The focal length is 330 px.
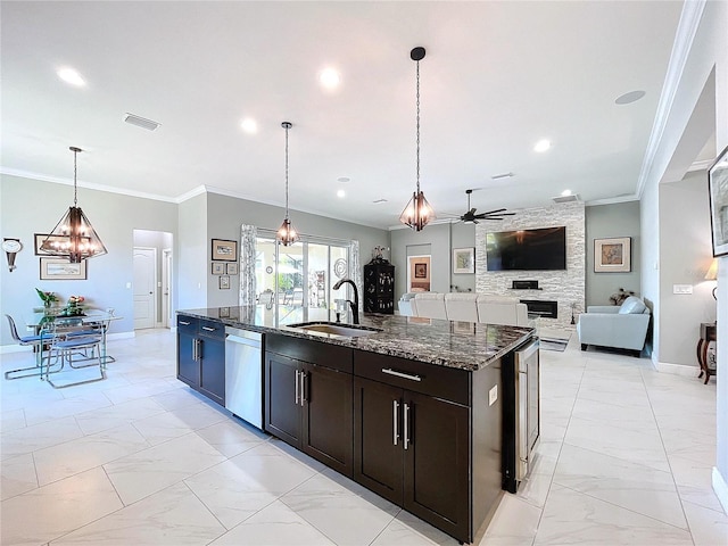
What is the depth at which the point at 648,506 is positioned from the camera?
1.86 m

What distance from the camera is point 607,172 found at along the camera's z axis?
5430 millimetres

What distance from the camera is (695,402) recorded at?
3355mm

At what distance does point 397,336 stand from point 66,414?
10.7ft

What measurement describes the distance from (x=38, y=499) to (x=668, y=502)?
364 centimetres

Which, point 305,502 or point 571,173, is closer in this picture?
point 305,502

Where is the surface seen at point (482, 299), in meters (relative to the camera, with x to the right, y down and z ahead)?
(1.75, 0.39, 4.85)

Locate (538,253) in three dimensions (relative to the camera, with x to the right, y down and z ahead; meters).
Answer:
(4.28, -0.49, 8.05)

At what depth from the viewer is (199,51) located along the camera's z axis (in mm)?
2512

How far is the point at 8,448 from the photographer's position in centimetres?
245

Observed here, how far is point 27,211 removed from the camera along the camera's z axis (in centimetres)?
564

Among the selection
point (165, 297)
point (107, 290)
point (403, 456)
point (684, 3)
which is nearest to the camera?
point (403, 456)

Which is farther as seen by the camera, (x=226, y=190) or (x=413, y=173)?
(x=226, y=190)

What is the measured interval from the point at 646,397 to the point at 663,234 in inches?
86.6

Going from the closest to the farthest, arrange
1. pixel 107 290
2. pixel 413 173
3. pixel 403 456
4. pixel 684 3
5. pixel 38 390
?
pixel 403 456 < pixel 684 3 < pixel 38 390 < pixel 413 173 < pixel 107 290

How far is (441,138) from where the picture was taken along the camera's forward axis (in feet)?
13.4

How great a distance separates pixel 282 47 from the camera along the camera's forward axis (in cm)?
246

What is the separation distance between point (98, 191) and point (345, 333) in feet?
21.5

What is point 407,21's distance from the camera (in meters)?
2.20

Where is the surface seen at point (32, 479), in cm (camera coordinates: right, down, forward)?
(-212, 132, 210)

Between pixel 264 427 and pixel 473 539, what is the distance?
167 cm

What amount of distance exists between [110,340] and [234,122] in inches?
215

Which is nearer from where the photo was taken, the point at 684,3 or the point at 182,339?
the point at 684,3
